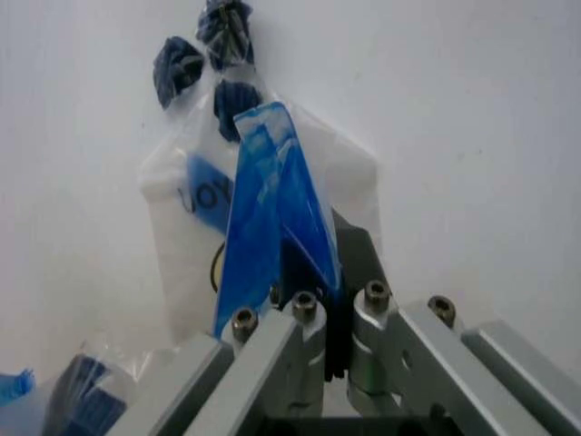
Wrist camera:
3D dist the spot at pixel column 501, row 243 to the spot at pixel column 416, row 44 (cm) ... 18.1
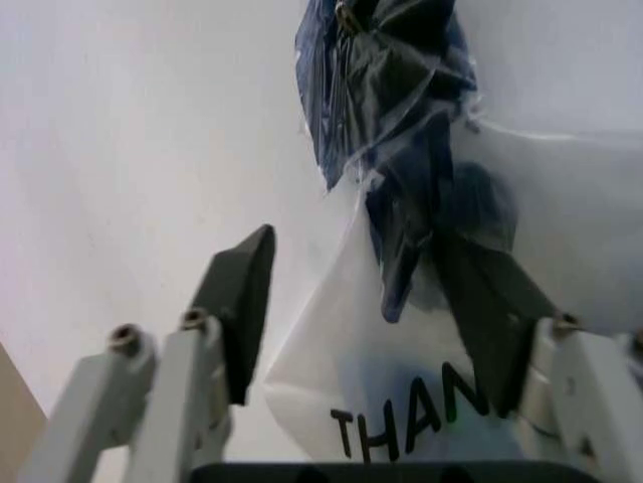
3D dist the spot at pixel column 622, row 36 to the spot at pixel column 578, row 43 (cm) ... 0.9
